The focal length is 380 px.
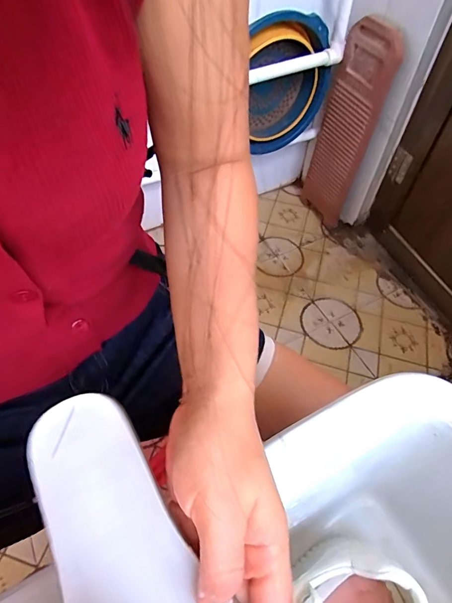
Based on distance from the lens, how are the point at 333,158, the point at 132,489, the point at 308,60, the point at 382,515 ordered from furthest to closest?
the point at 333,158 > the point at 308,60 > the point at 382,515 > the point at 132,489

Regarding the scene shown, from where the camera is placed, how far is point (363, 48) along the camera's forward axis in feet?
3.360

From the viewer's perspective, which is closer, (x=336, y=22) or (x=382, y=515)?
(x=382, y=515)

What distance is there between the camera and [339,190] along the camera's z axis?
1265 millimetres

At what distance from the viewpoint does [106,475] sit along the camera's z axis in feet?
0.734

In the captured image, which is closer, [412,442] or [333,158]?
[412,442]

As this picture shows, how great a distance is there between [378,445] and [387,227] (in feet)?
3.671

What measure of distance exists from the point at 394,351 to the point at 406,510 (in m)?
0.786

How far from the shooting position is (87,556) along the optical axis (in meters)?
0.201

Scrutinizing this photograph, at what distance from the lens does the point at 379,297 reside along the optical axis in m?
1.224

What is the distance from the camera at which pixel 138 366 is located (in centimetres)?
43.0

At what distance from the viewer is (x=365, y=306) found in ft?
3.979

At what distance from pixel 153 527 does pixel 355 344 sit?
3.240 ft

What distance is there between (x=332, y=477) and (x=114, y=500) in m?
0.231

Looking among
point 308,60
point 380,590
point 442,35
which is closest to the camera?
point 380,590

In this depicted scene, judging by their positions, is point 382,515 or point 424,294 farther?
point 424,294

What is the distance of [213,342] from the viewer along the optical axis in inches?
9.01

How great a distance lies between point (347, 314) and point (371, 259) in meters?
0.280

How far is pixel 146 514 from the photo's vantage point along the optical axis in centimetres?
21.1

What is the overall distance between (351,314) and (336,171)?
18.91 inches

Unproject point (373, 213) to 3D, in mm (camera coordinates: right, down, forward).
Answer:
(528, -313, 1358)

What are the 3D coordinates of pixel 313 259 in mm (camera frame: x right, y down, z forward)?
(298, -145, 1294)

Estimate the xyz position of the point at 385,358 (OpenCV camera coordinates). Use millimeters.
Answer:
(452, 161, 1076)
